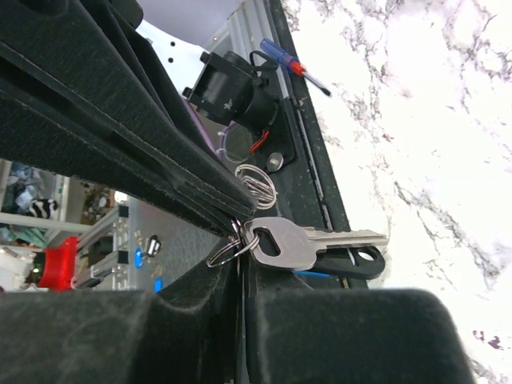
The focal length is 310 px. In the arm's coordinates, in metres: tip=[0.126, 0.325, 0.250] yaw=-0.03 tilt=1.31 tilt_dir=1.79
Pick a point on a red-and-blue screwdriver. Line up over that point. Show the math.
Red-and-blue screwdriver: pixel (269, 47)
Going straight down, the gripper lands at: (410, 270)
Gap right in the image ≈ -0.151 m
Gap up in the image ≈ 0.368 m
Image right, in the arm's axes = (cos(yaw), sin(yaw)) = (cos(-0.03), sin(-0.03)) = (1.000, -0.030)
Image up, in the arm's axes = (-sin(yaw), cos(yaw)) = (0.030, 1.000)
Move = gap right × image right + gap up × image up = -0.151 × (1.000, -0.030) + 0.368 × (0.030, 1.000) = (-0.140, 0.373) m
Target = tip + move = (0.126, 0.325) + (-0.140, 0.373) = (-0.014, 0.698) m
Length of the move = √((-0.140)² + 0.373²) = 0.398 m
Lined up before moving (within 0.02 m)? 0.398 ≥ 0.02, so no
